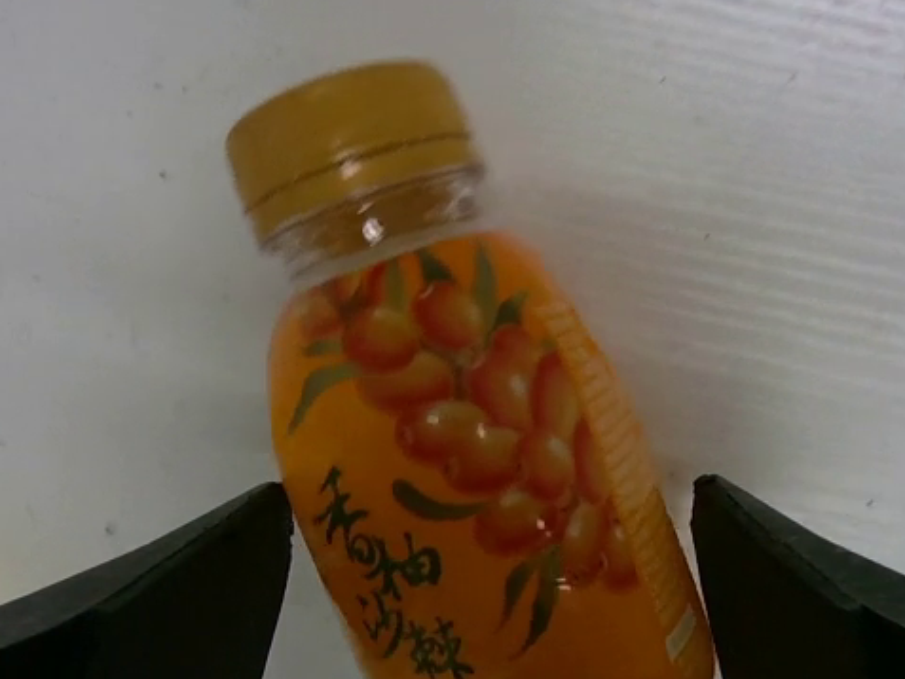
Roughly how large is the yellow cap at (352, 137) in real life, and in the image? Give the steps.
Actual size ≈ 3.9 cm
Endpoints: (235, 178), (457, 101)
Size in pixels = √((457 − 235)² + (178 − 101)²) = 235 px
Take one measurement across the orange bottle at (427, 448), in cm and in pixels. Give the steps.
Actual size ≈ 5.1 cm
Endpoints: (294, 505), (610, 370)
Size in pixels = √((610 − 294)² + (505 − 370)²) = 344 px
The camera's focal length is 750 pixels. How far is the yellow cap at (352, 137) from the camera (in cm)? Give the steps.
Distance = focal length × actual size / size in pixels = 750 × 3.9 / 235 = 12.4 cm
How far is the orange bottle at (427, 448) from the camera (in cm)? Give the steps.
Distance = focal length × actual size / size in pixels = 750 × 5.1 / 344 = 11.1 cm
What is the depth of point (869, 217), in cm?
13.8
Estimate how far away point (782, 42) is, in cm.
13.0
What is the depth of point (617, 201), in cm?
14.3
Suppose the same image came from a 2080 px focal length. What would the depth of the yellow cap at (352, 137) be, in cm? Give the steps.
Distance = focal length × actual size / size in pixels = 2080 × 3.9 / 235 = 34.5 cm
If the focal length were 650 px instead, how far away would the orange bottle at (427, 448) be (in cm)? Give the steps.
Distance = focal length × actual size / size in pixels = 650 × 5.1 / 344 = 9.6 cm
